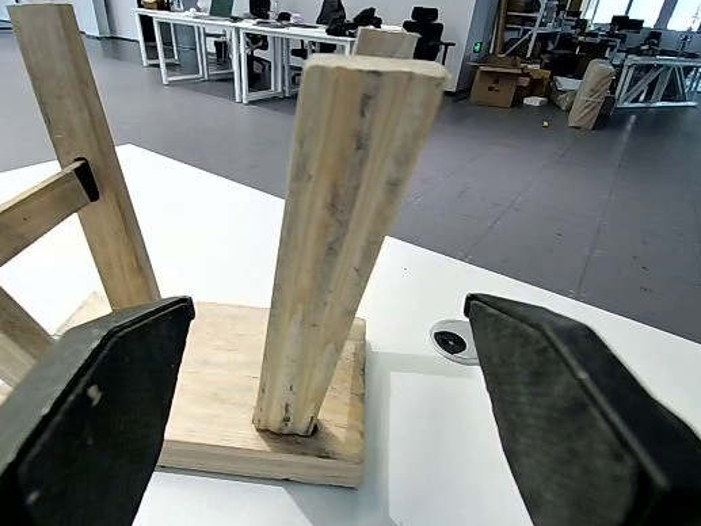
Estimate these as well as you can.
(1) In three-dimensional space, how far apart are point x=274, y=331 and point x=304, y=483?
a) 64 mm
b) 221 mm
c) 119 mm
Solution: c
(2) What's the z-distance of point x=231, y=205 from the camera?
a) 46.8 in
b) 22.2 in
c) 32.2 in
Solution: b
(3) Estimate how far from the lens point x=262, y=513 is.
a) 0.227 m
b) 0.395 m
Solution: a
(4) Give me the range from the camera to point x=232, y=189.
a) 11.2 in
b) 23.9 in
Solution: b
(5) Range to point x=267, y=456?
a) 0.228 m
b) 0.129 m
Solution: a
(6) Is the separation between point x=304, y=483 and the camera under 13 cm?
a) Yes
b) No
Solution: b
